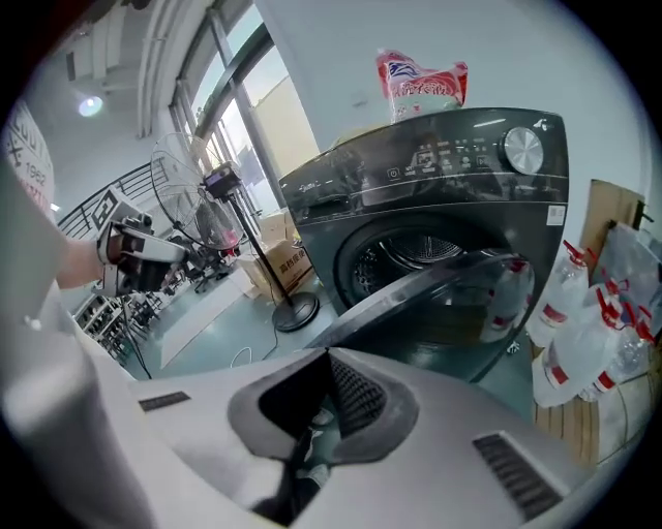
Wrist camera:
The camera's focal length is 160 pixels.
which farther the surface at (x=191, y=265) or the surface at (x=367, y=177): The surface at (x=191, y=265)
depth to the surface at (x=303, y=336): 40 in
the surface at (x=243, y=281) / the surface at (x=368, y=188) distance: 92 in
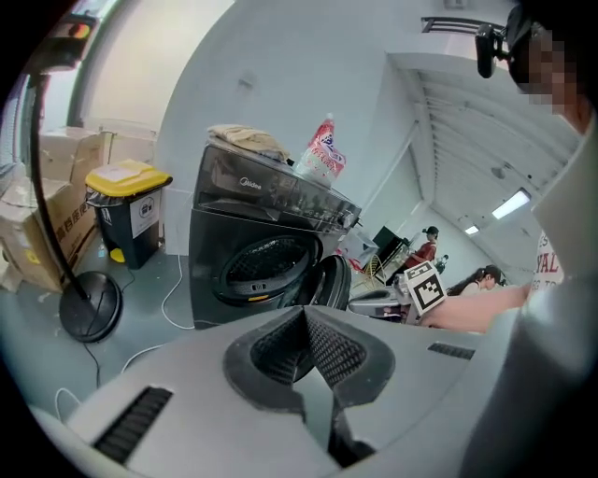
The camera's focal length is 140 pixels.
which farther the surface at (x=286, y=343) or the surface at (x=418, y=171): The surface at (x=418, y=171)
depth to the surface at (x=330, y=150): 17 in
the surface at (x=286, y=343) / the surface at (x=337, y=213) distance: 18 in
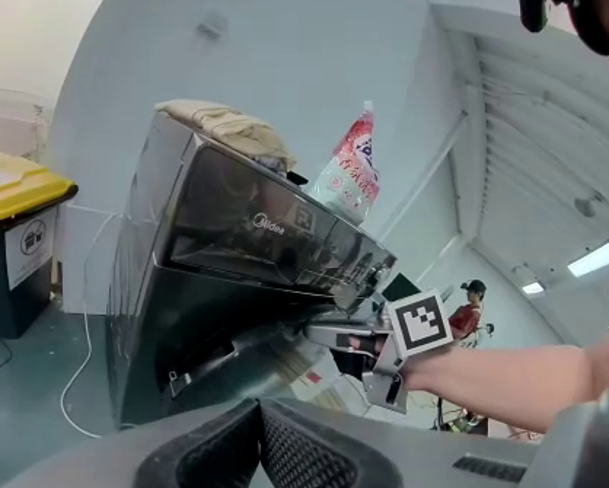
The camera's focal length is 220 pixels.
which farther the surface at (x=177, y=236) or the machine at (x=223, y=273): The machine at (x=223, y=273)
depth to the surface at (x=383, y=162): 63 in
the machine at (x=223, y=273) / the surface at (x=343, y=439) distance: 9 in
